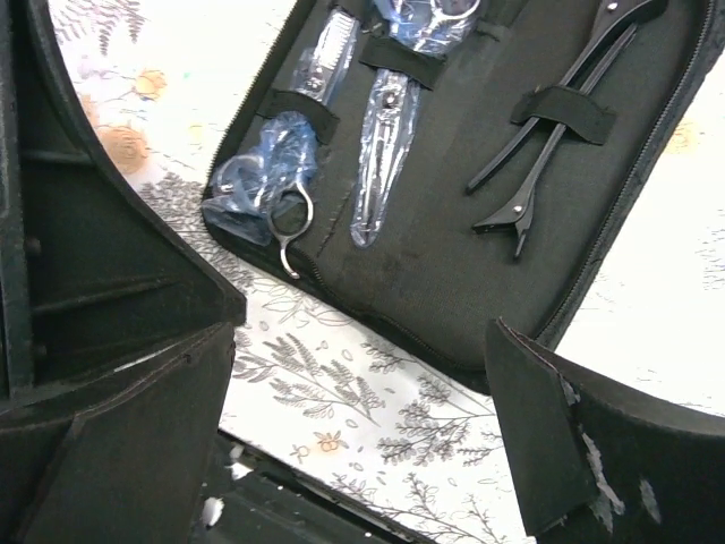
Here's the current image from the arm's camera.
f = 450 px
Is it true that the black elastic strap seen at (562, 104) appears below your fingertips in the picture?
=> No.
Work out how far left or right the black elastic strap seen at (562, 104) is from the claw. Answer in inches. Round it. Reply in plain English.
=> Seen from the wrist camera, the black elastic strap seen at (562, 104) is offset from the fingertips by 3 inches to the right.
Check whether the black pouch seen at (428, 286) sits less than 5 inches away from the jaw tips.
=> Yes
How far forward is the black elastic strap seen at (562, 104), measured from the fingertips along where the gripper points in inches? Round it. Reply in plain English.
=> Ignoring sideways offset, the black elastic strap seen at (562, 104) is ahead of the fingertips along the approach axis by 4 inches.
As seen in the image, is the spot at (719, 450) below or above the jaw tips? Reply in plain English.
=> In the image, the spot at (719, 450) is below the jaw tips.
